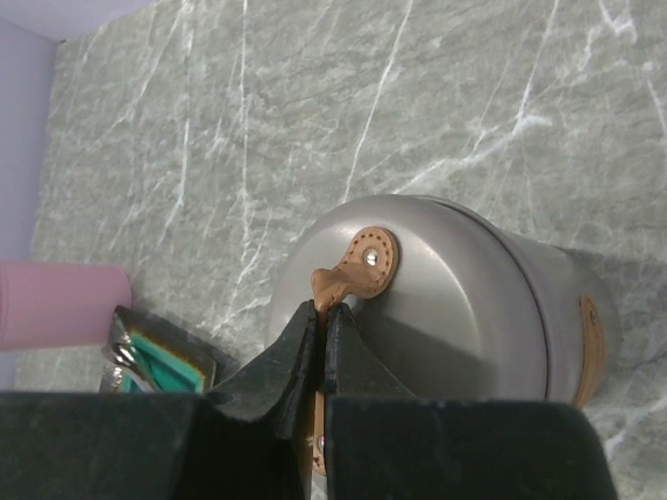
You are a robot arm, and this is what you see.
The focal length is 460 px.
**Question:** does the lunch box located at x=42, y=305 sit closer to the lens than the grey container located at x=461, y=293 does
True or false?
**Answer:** False.

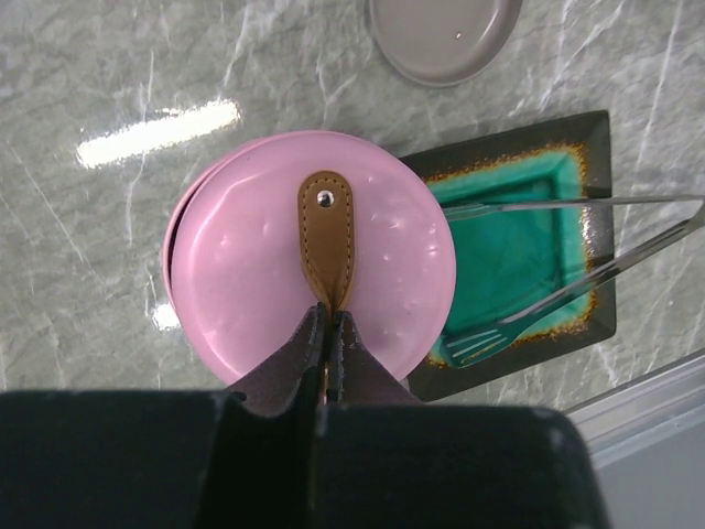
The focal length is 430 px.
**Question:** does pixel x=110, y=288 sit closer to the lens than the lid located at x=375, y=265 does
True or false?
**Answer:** False.

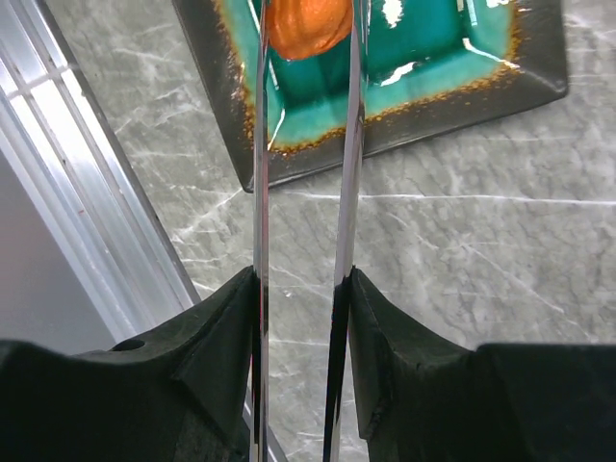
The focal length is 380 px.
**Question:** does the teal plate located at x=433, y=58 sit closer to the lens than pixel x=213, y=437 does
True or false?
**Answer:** False.

